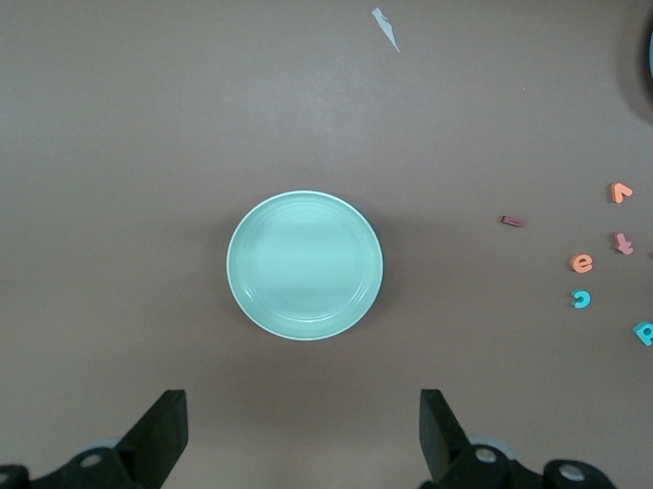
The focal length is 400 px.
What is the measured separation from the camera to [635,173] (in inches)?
19.77

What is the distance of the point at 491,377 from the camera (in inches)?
22.29

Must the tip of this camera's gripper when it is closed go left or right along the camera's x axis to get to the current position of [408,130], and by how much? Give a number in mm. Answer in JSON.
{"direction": "right", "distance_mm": 108}

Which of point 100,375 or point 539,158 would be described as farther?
point 100,375

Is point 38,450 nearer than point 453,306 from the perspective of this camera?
No

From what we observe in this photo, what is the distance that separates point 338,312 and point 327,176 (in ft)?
0.584

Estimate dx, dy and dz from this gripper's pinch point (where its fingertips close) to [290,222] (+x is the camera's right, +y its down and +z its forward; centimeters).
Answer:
(-4.0, -9.6, 33.9)

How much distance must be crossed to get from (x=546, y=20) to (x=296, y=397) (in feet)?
1.903

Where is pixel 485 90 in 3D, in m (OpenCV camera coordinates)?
(0.188, -0.193, 0.476)

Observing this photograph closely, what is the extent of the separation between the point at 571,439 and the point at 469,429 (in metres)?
0.158

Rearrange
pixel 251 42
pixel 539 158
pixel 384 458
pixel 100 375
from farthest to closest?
1. pixel 384 458
2. pixel 100 375
3. pixel 539 158
4. pixel 251 42

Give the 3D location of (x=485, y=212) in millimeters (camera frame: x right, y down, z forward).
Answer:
(202, -47, 511)

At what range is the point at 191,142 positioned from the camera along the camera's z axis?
0.486m

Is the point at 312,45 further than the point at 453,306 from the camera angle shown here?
No

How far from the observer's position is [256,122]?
18.96 inches

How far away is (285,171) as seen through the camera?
0.496 meters

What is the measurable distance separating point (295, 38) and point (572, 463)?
0.482m

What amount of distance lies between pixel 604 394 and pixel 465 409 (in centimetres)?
20.5

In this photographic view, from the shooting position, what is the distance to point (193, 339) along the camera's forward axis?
0.546 metres

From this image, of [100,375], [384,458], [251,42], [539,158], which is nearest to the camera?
[251,42]

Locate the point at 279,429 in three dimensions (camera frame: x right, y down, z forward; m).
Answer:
(-0.075, 0.267, 0.581)

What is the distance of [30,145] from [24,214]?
8.9 centimetres

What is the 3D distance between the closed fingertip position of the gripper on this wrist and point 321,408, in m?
0.443

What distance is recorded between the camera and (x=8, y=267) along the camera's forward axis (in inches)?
20.42

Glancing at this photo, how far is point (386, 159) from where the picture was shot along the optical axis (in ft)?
1.621

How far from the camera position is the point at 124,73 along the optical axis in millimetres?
466

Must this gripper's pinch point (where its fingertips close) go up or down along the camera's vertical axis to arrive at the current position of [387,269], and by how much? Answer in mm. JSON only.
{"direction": "up", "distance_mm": 35}
